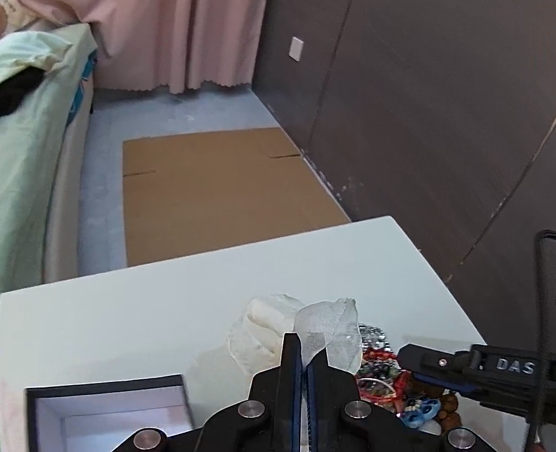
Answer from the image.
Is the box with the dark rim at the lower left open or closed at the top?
Open at the top
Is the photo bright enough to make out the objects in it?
Yes, bright enough
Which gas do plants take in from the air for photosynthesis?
Carbon dioxide
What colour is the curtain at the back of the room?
The curtain is pink.
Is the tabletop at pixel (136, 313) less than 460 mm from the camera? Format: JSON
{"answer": true}
